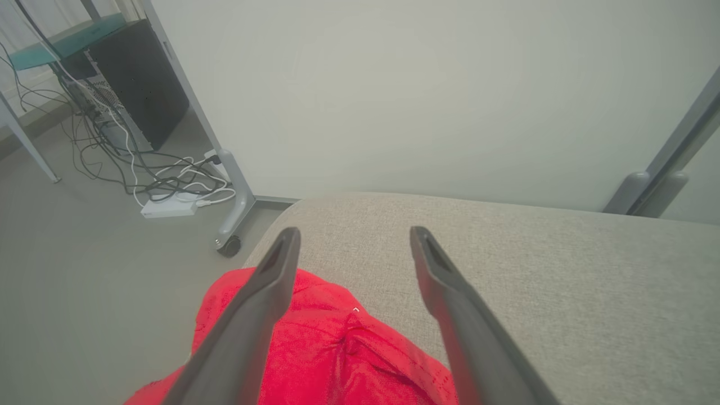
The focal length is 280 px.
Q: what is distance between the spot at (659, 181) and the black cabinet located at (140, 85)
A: 1720 mm
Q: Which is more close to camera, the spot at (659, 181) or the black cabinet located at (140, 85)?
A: the spot at (659, 181)
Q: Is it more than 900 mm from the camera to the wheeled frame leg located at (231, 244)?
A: no
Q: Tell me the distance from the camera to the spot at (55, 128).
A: 1348 mm
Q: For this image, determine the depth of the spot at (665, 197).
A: 520 mm
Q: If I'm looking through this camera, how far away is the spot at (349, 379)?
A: 166 mm
